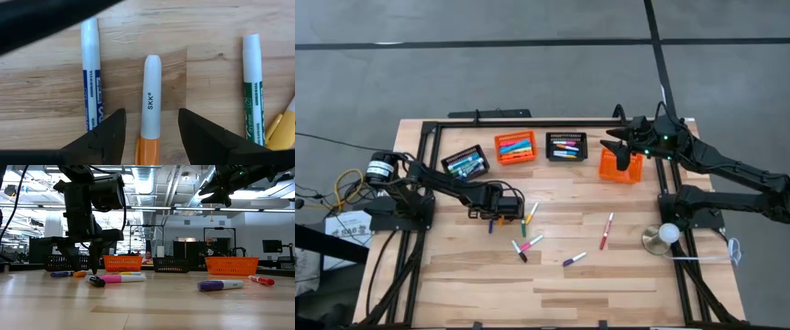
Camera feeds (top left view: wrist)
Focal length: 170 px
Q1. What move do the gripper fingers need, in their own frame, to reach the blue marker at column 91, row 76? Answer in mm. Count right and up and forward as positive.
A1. -36, 30, -8

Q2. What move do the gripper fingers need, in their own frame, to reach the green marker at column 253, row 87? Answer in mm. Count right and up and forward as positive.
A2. 63, 20, 3

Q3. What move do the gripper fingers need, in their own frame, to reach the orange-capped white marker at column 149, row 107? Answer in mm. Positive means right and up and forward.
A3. -3, 11, -7

